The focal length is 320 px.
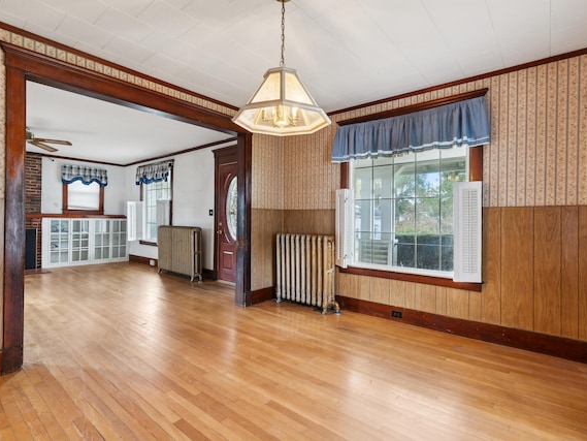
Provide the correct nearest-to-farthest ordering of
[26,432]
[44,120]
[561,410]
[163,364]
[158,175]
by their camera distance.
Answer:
[26,432] → [561,410] → [163,364] → [44,120] → [158,175]

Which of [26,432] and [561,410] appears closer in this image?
[26,432]

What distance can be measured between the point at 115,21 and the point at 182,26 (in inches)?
19.0

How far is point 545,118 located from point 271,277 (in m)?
3.53

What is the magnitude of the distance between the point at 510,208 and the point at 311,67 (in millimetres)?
2305

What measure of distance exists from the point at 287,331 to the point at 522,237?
2418 mm

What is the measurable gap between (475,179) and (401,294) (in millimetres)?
1452

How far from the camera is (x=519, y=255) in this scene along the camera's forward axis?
9.80ft

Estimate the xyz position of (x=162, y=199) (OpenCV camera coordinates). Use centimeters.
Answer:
(-300, -47, 715)

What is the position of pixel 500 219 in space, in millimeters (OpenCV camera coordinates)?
(1986, -10, 3078)

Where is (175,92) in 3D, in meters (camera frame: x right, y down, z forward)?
(-1.29, -1.40, 3.44)

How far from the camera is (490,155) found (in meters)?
3.14

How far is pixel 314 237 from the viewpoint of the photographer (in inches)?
161

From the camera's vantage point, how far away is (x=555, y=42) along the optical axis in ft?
8.55

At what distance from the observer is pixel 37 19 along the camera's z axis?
2.28 metres

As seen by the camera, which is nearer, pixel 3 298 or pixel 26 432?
pixel 26 432

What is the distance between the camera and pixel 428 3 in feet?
7.01

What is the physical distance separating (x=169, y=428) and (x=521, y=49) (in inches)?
150

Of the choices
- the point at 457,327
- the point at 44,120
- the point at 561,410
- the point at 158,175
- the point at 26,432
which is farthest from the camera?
the point at 158,175

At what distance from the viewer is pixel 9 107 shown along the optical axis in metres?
2.35

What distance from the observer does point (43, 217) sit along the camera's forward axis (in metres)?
6.74

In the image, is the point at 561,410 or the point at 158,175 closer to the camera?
the point at 561,410

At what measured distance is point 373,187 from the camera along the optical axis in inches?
156
